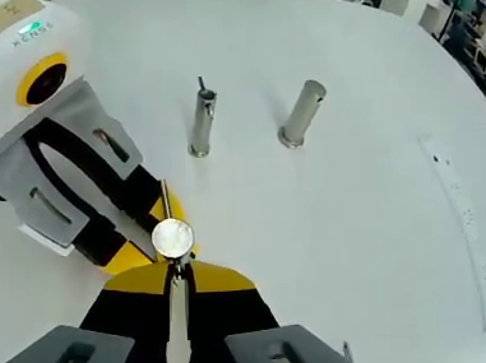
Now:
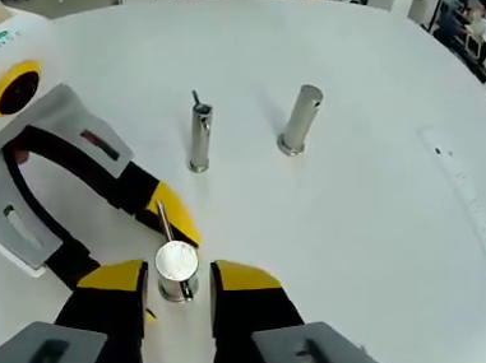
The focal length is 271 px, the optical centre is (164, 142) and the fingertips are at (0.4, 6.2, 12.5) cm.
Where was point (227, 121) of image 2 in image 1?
[231, 109]
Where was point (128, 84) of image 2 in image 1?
[134, 66]
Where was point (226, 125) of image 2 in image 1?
[229, 112]
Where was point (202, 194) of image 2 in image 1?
[201, 178]
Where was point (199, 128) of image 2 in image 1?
[203, 113]
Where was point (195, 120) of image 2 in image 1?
[199, 105]
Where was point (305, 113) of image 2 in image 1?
[307, 108]
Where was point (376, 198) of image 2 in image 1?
[373, 199]
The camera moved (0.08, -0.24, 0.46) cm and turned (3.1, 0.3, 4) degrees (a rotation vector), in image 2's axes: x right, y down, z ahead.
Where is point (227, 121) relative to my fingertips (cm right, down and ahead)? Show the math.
In image 1: (231, 109)
Lens distortion: small
Without the rotation = (231, 109) rotated by (-3.1, -0.3, -4) degrees = (227, 119)
Disparity in y = 119 - 121 = -2 px, too small to triangulate
Depth ≈ 25.7 cm
Right of the camera = (x - centre x) × depth / focal length = (227 - 164) × 25.7 / 271 = 6.0 cm
Down from the camera = (y - centre y) × depth / focal length = (121 - 142) × 25.7 / 271 = -2.0 cm
From the fingertips = (right, down, depth) - fingertips = (6.0, -2.0, 25.7) - (0.4, 6.2, 12.5) = (5.6, -8.2, 13.2) cm
Between the fingers? no
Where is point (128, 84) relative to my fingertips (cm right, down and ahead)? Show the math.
In image 1: (134, 66)
Lens distortion: small
Without the rotation = (134, 66) rotated by (-3.1, -0.3, -4) degrees = (128, 84)
Disparity in x = 128 - 128 = 0 px, too small to triangulate
Depth ≈ 30.3 cm
Right of the camera ≈ -4.2 cm
Down from the camera ≈ -6.6 cm
From the fingertips = (right, down, depth) - fingertips = (-4.2, -6.6, 30.3) - (0.4, 6.2, 12.5) = (-4.6, -12.8, 17.8) cm
Between the fingers? no
